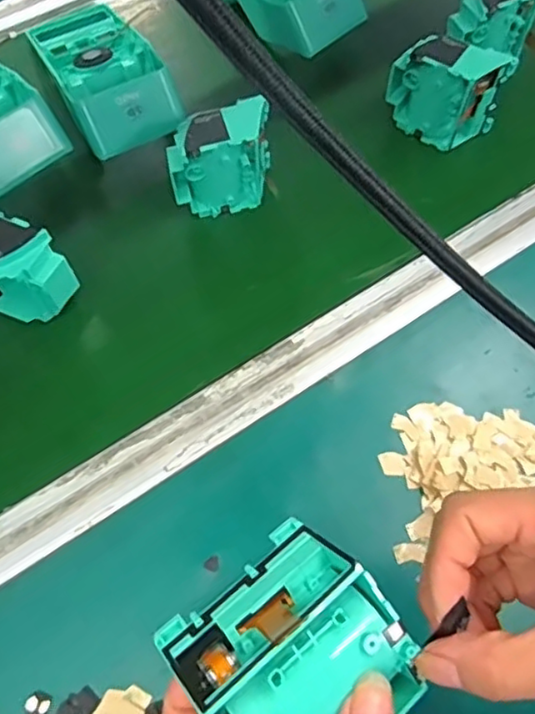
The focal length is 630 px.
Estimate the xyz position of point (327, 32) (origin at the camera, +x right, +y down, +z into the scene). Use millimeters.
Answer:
(51, -277, 529)

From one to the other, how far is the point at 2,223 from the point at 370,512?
0.961 ft

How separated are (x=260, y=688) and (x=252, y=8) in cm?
52.4

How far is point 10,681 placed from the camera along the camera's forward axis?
0.347 m

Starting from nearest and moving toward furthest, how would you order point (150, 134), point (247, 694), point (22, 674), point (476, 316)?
point (247, 694), point (22, 674), point (476, 316), point (150, 134)

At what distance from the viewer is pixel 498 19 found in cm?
48.6

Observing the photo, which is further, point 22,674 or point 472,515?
point 22,674

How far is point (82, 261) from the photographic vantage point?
0.474m

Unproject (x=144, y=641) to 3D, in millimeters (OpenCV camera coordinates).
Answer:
(-70, 161, 362)

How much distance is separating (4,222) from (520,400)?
353mm

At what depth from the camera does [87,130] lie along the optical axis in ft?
1.565

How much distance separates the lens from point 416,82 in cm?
47.8

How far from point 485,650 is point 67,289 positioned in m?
0.329

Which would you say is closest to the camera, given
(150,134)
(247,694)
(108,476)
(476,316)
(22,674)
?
(247,694)

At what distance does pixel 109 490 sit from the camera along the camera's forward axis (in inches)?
15.40

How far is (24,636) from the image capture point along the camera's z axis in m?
0.357

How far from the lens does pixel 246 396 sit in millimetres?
416

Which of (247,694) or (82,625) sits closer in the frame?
(247,694)

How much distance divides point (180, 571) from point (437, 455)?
6.75 inches

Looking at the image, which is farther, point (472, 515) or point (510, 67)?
point (510, 67)

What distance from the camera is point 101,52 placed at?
1.732ft

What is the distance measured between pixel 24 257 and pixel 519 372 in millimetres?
331

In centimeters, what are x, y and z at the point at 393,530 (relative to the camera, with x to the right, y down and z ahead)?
(7.6, 10.4, 38.3)
